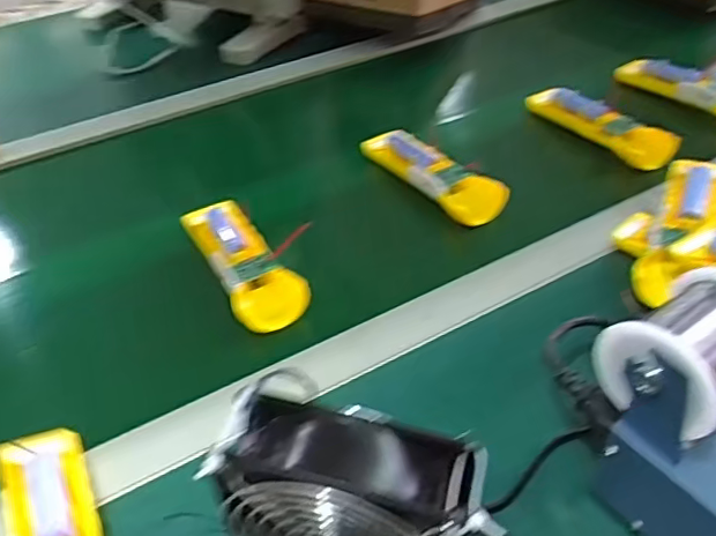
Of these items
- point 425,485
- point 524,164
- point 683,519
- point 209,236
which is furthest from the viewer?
point 524,164

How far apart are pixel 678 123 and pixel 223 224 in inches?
20.70

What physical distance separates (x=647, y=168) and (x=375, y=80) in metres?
0.423

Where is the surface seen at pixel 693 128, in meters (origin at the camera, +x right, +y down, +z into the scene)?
(0.370, -0.154, 0.725)

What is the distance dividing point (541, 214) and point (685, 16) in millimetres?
409

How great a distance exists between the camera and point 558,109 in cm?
69.9

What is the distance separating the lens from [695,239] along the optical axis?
0.476 metres

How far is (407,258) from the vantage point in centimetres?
67.5

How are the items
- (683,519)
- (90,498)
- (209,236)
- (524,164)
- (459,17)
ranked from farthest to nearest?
(459,17) → (524,164) → (209,236) → (90,498) → (683,519)

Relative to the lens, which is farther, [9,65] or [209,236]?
[9,65]

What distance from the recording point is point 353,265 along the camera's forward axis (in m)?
0.726

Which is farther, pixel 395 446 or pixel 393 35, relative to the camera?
pixel 393 35

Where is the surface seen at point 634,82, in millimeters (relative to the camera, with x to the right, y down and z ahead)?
(324, -217, 768)

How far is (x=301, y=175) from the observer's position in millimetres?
1011

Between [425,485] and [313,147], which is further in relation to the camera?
[313,147]

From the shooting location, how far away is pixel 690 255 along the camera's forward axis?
0.473m

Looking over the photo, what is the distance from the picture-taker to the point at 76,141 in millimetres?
755

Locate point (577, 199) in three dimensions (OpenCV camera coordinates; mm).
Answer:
(239, -75, 714)

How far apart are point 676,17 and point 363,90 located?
17.58 inches

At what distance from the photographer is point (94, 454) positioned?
1.401 ft

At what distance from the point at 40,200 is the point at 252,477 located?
77.0 cm

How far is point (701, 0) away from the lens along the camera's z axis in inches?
34.82

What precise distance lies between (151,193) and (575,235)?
668 millimetres
